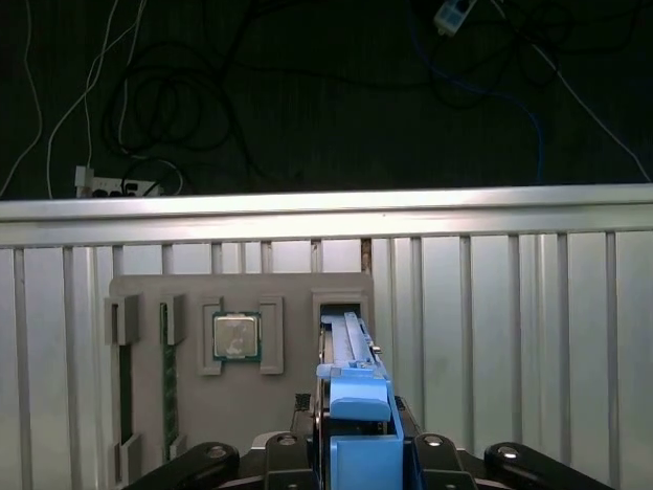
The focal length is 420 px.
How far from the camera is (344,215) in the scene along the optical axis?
1.089 ft

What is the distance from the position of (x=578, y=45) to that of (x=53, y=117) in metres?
1.509

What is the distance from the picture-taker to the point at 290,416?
1.054ft

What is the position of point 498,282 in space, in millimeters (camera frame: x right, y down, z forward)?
(139, 30, 333)

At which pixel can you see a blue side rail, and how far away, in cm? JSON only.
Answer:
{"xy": [359, 418], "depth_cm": 12.1}

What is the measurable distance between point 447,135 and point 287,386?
1.012 metres

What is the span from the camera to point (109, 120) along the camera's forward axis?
1.178m

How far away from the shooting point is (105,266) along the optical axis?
0.330 metres

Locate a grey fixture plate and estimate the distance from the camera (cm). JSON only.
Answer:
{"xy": [239, 293], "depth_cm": 32.0}

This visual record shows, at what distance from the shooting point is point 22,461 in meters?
0.329

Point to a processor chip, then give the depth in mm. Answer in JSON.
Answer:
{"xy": [235, 337], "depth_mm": 310}

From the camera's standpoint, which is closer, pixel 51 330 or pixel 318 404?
pixel 318 404

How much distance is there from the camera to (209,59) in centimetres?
117.1

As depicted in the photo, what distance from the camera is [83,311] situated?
0.331 m

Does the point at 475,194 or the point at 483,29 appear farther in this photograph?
the point at 483,29

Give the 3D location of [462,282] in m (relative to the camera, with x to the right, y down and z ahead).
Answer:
(0.110, 0.030, 0.333)

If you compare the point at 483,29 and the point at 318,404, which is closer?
the point at 318,404

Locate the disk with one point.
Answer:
(347,354)

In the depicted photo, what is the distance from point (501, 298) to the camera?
0.333 meters

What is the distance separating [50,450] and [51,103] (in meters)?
1.175

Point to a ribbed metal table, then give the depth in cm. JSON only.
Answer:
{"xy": [517, 339], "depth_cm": 33.3}

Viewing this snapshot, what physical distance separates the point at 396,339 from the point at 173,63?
1.140 meters
